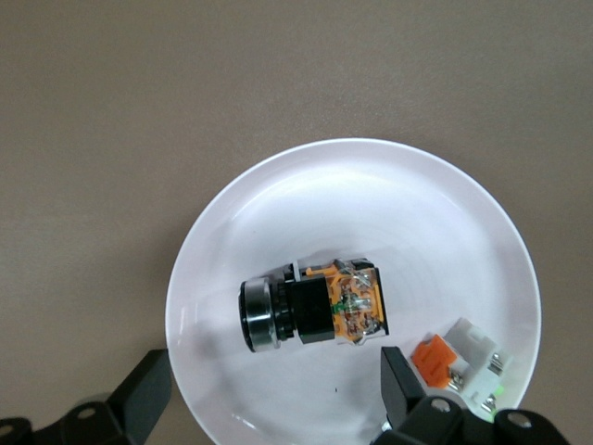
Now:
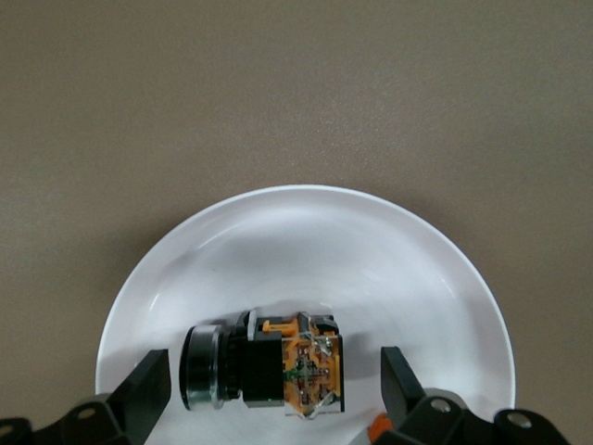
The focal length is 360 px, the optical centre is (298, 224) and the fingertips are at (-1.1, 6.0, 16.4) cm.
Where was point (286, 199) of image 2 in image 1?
[310, 158]
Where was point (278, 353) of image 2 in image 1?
[324, 289]
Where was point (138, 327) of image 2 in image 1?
[195, 293]
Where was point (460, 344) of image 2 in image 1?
[484, 270]
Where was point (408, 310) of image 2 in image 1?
[432, 244]
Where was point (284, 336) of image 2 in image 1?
[327, 275]
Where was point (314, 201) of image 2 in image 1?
[334, 156]
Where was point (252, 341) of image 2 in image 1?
[299, 282]
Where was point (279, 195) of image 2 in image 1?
[303, 154]
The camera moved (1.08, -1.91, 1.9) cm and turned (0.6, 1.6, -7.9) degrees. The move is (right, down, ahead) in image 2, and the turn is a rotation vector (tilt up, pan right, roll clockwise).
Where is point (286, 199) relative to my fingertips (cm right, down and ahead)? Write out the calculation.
Match in image 1: (310, 158)
Lens distortion: small
Without the rotation = (310, 158) rotated by (-0.6, -1.6, 7.9) degrees = (309, 164)
Shift in y = 164 - 199 = -35 px
Pixels from centre = 164 - 224 = -60 px
Depth = (focal length × move down - pixels from centre × move ahead) / shift = (360 × (-1.91) - (-60) × 1.9) / (-35) = (-687.6 - (-114)) / (-35) = -573.6 / (-35) = 16.4 cm
Right of the camera = (x - centre x) × depth / focal length = (286 - 298) × 16.4 / 360 = -0.5 cm
Down from the camera = (y - centre y) × depth / focal length = (199 - 224) × 16.4 / 360 = -1.1 cm
Offset = (right, down, depth) - fingertips = (-0.5, -1.1, 16.4) - (-1.1, 6.0, 16.4) = (0.6, -7.1, 0.0) cm
Between the fingers? no
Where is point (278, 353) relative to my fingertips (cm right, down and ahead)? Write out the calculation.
Match in image 1: (324, 289)
Lens distortion: small
Without the rotation = (324, 289) rotated by (-0.6, -1.6, 7.9) degrees = (305, 295)
Shift in y = 295 - 353 = -58 px
Pixels from centre = 295 - 224 = 71 px
Depth = (focal length × move down - pixels from centre × move ahead) / shift = (360 × (-1.91) - 71 × 1.9) / (-58) = (-687.6 - 134.9) / (-58) = -822.5 / (-58) = 14.2 cm
Right of the camera = (x - centre x) × depth / focal length = (278 - 298) × 14.2 / 360 = -0.8 cm
Down from the camera = (y - centre y) × depth / focal length = (353 - 224) × 14.2 / 360 = 5.1 cm
Offset = (right, down, depth) - fingertips = (-0.8, 5.1, 14.2) - (-1.1, 6.0, 16.4) = (0.3, -0.9, -2.2) cm
Between the fingers? maybe
